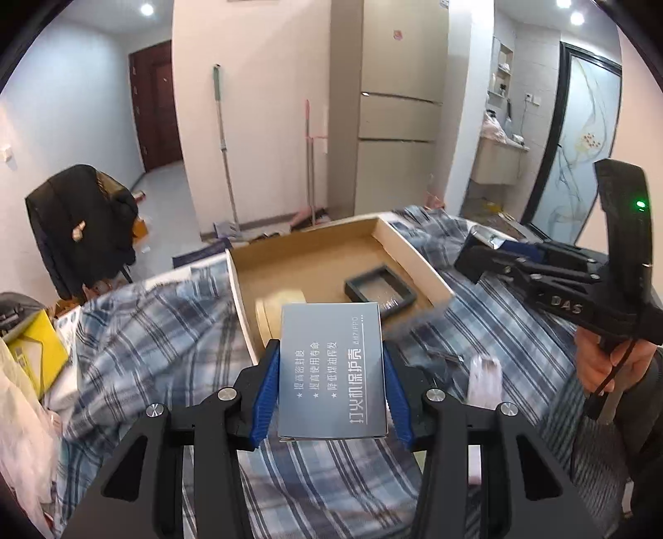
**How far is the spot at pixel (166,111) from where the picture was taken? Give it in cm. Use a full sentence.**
In this image, the depth of the spot at pixel (166,111) is roughly 256.7 cm.

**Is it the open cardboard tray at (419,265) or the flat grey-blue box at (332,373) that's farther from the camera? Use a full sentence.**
Of the open cardboard tray at (419,265) and the flat grey-blue box at (332,373), the camera is farther from the open cardboard tray.

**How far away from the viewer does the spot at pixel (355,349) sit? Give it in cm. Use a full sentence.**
The spot at pixel (355,349) has a depth from the camera of 10.7 cm.

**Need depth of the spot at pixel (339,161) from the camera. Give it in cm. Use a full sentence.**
The spot at pixel (339,161) has a depth from the camera of 141.6 cm.

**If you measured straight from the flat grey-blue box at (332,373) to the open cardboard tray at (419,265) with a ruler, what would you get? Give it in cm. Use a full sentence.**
From the flat grey-blue box at (332,373) to the open cardboard tray at (419,265) it is 26.6 cm.

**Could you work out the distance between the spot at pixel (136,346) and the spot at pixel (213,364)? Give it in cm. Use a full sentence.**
The straight-line distance between the spot at pixel (136,346) and the spot at pixel (213,364) is 10.0 cm.

